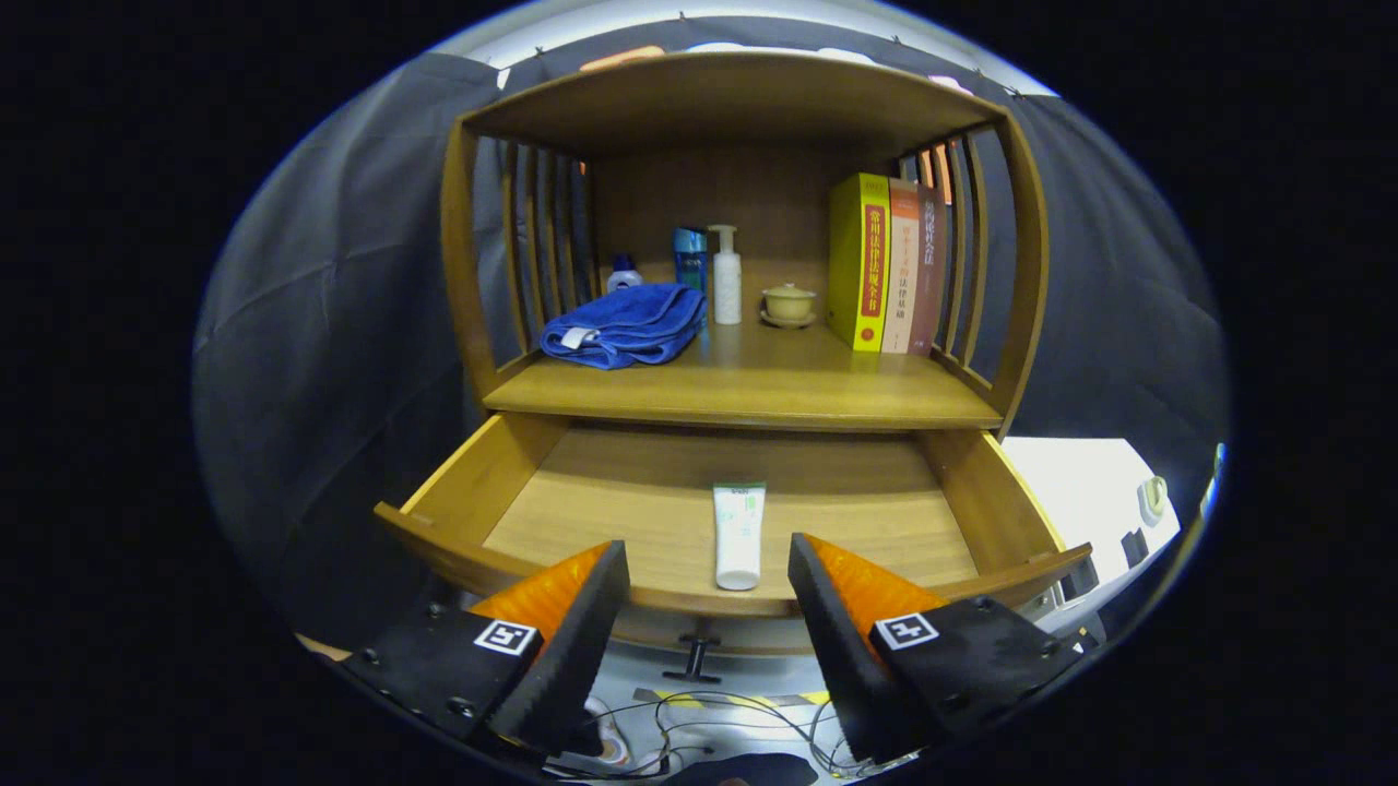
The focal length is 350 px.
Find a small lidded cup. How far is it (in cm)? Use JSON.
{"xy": [789, 302], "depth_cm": 53.7}
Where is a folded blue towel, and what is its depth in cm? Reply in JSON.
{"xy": [625, 325], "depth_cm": 41.0}
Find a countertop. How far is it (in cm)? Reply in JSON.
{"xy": [754, 388], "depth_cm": 35.9}
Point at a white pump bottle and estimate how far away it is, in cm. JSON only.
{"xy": [725, 275], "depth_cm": 56.6}
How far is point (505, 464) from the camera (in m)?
0.344
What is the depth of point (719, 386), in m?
0.362
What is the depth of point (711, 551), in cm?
29.9
